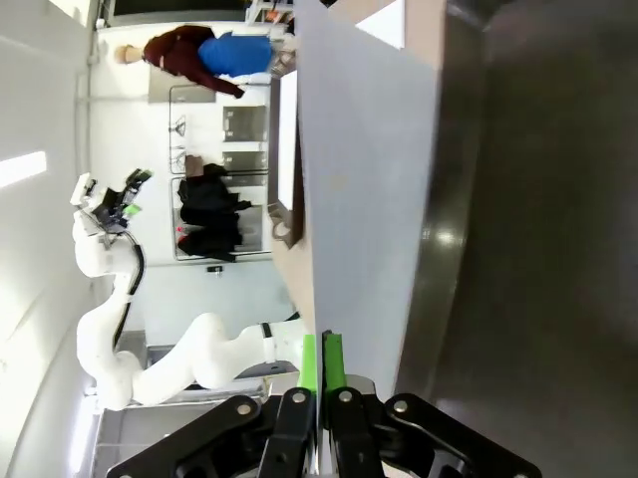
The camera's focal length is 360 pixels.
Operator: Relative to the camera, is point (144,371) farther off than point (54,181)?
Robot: No.
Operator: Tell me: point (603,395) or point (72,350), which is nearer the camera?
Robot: The nearer one is point (603,395).
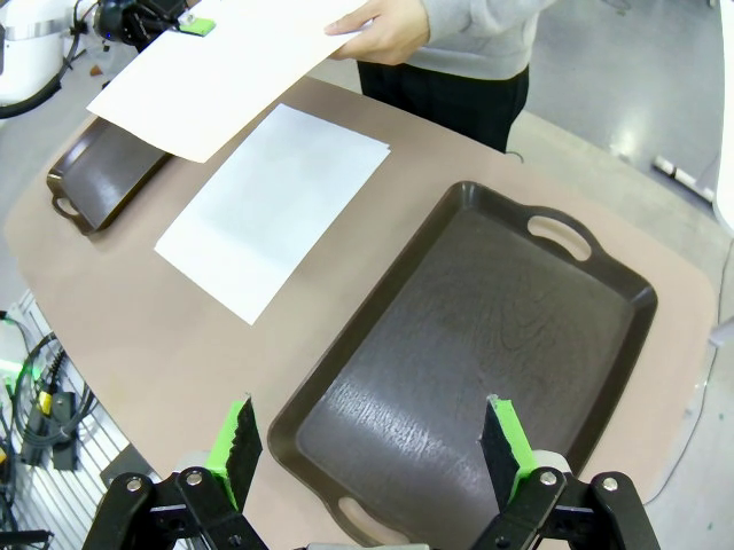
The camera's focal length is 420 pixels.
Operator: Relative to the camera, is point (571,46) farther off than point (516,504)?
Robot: Yes.
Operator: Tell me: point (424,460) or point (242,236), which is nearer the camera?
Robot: The nearer one is point (424,460).
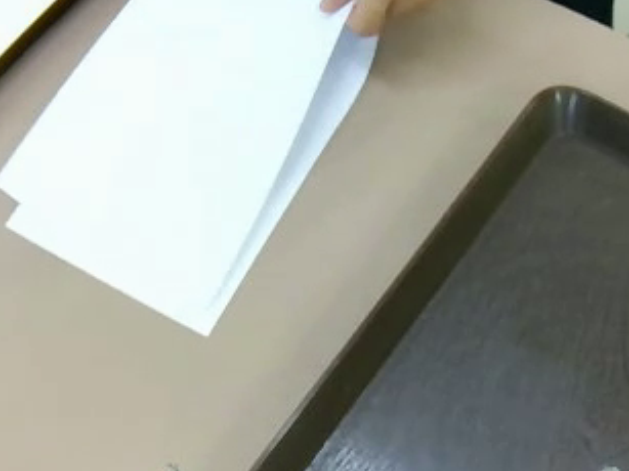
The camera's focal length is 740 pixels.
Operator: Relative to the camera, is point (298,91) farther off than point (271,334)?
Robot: Yes.
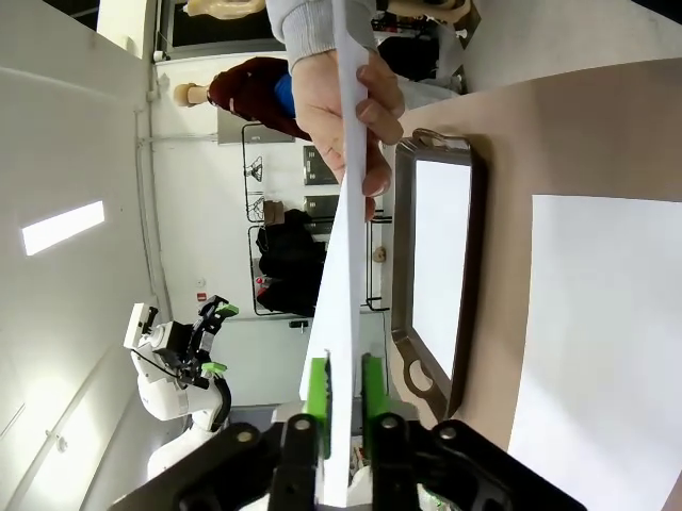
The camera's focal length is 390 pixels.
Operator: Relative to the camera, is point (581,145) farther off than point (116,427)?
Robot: No.
